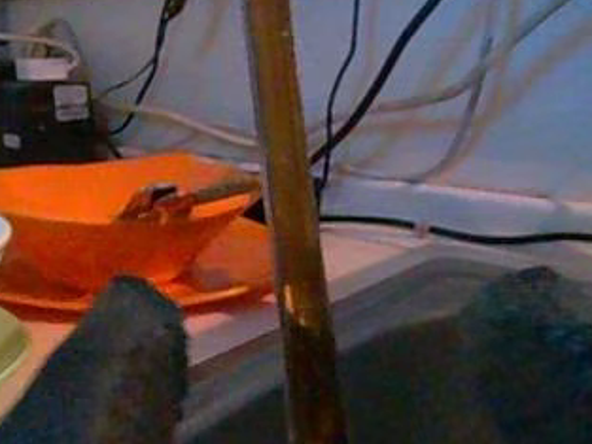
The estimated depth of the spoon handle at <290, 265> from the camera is 10.4 cm.
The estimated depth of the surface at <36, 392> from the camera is 7.5 cm.
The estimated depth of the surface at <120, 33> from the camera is 78.2 cm.
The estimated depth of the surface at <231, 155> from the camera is 69.2 cm.
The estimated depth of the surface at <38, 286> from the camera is 44.8 cm.
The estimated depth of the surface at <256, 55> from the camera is 10.6 cm.
